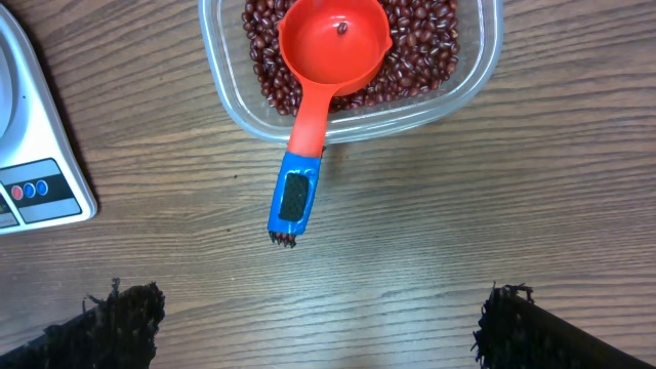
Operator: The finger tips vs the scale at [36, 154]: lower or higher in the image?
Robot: lower
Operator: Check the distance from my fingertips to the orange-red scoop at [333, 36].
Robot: 162 mm
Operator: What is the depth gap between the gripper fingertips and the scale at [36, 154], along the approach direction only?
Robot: 198 mm
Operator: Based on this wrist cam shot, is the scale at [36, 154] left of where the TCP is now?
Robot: yes
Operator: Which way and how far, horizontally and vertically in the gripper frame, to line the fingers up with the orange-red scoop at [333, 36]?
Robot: 4 mm to the right, then 68 mm up
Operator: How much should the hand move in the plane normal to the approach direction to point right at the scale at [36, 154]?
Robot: 253 mm to the left, then 25 mm down
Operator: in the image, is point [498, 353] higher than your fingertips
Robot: no
